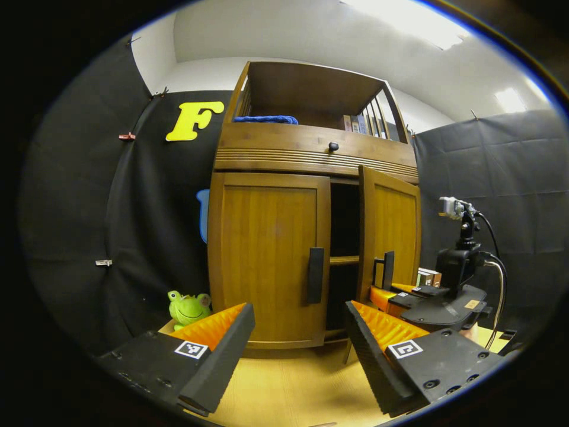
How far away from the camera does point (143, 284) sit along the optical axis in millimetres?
721

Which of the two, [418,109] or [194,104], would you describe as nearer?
[194,104]

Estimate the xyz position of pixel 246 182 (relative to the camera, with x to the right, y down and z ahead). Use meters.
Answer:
(-0.087, -0.080, 0.427)

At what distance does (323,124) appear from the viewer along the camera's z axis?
2.855 ft

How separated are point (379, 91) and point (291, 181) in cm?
71.3

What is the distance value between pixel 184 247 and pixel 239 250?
1.889 ft

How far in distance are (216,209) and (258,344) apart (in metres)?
0.419

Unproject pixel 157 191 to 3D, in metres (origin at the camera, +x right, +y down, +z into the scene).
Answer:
(-0.635, -0.124, 0.794)

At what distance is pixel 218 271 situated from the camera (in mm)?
398

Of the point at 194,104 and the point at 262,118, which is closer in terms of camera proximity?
the point at 262,118

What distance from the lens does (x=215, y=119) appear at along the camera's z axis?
0.897 metres

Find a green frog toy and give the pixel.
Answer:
(188, 307)

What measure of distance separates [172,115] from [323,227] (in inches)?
42.77

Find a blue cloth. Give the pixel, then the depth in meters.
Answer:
[266,120], 0.502 meters

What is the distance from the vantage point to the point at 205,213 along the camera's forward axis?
857 millimetres

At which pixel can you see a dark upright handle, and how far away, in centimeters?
(315, 274), 39.1 centimeters

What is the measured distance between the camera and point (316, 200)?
0.439 meters

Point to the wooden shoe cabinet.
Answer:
(313, 151)

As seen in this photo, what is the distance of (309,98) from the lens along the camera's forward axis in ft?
2.525

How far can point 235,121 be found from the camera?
19.76 inches

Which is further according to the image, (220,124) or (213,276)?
(220,124)
